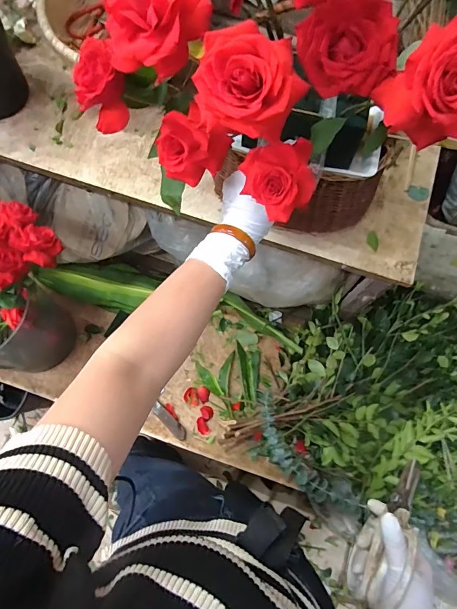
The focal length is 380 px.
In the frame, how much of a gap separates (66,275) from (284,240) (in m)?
0.651

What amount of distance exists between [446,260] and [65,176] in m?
0.802

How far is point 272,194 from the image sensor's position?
0.375 metres

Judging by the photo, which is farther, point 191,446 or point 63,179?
point 191,446

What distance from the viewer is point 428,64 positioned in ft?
0.869

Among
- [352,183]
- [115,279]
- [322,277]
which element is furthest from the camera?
[115,279]

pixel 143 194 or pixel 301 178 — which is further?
pixel 143 194

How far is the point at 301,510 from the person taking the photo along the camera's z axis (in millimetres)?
1244

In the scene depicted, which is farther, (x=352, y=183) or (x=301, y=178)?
(x=352, y=183)

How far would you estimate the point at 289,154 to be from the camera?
1.218 feet

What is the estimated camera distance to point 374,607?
374 millimetres

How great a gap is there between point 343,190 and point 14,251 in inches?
21.02

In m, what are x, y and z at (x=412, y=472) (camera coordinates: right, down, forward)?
(0.217, 0.198, 0.444)

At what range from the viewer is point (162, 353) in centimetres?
35.8

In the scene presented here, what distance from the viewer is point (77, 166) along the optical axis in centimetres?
68.4

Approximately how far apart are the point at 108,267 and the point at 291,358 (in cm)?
55.6

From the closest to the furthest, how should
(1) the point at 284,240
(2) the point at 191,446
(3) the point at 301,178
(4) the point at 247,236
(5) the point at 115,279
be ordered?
(3) the point at 301,178 < (4) the point at 247,236 < (1) the point at 284,240 < (2) the point at 191,446 < (5) the point at 115,279

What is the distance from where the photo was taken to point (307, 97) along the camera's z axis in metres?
0.473

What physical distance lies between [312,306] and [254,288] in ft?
0.649

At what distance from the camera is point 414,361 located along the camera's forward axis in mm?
911

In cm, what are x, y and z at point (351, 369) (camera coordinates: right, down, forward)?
(28.9, 15.2, 88.6)

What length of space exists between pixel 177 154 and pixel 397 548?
0.464 metres

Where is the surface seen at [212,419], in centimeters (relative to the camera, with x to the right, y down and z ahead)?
(-4.0, 28.9, 94.6)
